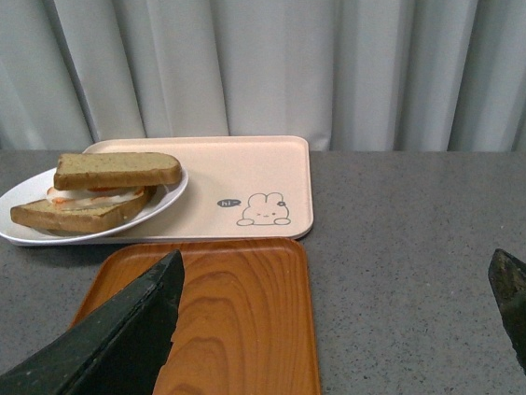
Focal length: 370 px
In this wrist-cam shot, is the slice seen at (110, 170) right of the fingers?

Nope

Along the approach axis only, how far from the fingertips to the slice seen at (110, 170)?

Approx. 32.1 cm

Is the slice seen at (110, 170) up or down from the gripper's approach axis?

Down

